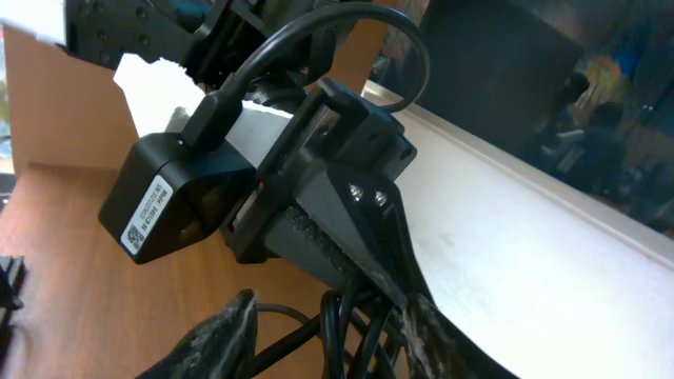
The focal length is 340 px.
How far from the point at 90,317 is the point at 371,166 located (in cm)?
54.6

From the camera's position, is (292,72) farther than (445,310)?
No

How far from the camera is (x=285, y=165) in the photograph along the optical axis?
15.9 cm

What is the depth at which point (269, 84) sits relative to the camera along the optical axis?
210mm

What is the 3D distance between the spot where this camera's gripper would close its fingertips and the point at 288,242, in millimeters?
66

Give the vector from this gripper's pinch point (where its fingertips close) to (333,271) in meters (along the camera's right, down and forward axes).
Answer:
(0.000, 0.001, 0.053)

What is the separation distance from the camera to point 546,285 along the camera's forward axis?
1.912 feet

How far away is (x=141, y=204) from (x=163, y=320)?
20.77 inches

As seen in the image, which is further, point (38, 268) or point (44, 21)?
point (38, 268)

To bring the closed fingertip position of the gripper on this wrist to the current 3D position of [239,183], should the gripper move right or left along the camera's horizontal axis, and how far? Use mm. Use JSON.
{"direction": "left", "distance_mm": 38}

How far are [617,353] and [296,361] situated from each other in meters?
0.483

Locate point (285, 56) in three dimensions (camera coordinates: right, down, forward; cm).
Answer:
(-2.9, -7.8, 20.2)

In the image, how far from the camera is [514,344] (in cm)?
61.9

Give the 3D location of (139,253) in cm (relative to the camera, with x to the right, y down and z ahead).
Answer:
(-6.5, 2.2, 11.3)

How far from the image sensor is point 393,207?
0.176 metres

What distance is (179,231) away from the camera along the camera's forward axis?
12.3 cm

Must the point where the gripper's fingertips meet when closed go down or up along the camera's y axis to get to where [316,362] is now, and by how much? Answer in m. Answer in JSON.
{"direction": "down", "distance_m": 0.260}

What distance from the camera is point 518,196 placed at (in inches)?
25.06

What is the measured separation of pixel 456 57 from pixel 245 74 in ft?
3.216

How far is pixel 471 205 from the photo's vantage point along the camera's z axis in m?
0.722

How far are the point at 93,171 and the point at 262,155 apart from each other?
0.874 meters

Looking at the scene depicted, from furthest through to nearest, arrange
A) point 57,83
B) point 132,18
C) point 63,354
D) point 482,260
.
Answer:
point 57,83
point 482,260
point 63,354
point 132,18

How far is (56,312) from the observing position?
49.9 centimetres

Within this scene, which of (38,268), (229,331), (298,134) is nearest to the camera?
(229,331)

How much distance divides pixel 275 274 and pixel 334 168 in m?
0.626

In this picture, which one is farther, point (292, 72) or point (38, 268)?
point (38, 268)

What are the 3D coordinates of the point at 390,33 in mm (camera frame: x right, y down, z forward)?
(169, -469, 1033)
